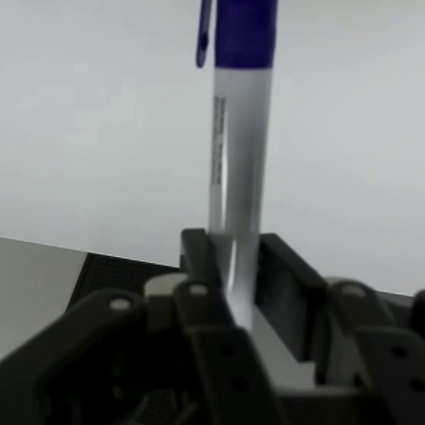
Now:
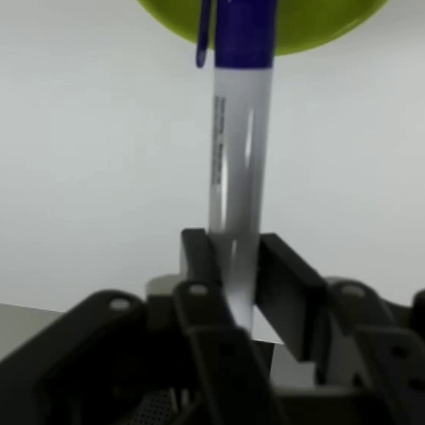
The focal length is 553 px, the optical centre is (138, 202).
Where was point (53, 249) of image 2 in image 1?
[42, 179]
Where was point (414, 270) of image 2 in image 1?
[386, 210]
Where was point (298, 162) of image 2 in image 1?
[282, 96]
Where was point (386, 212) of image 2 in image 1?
[363, 150]
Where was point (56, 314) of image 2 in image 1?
[42, 252]
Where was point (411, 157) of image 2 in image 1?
[390, 95]
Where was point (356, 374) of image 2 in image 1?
on the gripper
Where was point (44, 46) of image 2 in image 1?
out of view
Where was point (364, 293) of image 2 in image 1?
on the gripper
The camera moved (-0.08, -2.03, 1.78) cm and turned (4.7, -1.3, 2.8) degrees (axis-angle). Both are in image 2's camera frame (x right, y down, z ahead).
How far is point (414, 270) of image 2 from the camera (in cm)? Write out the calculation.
Match in image 1: (386, 210)
Lens distortion: small
With the camera's turn undone = (386, 210) rotated by (-4.7, 1.3, -2.8) degrees = (403, 243)
Parallax in y = 243 - 270 = -27 px
Pixels from centre = 243 - 202 = 41 px
Depth = (focal length * move down - pixels from centre * move ahead) / parallax = (553 * (-2.03) - 41 * 1.78) / (-27) = (-1122.59 - 72.98) / (-27) = -1195.57 / (-27) = 44.3 cm
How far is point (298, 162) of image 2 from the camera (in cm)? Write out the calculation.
Match in image 1: (282, 96)
Lens distortion: small
With the camera's turn undone = (282, 96) rotated by (-4.7, 1.3, -2.8) degrees = (289, 135)
Parallax in y = 135 - 162 = -27 px
Pixels from centre = 135 - 202 = -67 px
Depth = (focal length * move down - pixels from centre * move ahead) / parallax = (553 * (-2.03) - (-67) * 1.78) / (-27) = (-1122.59 - (-119.26)) / (-27) = -1003.33 / (-27) = 37.2 cm
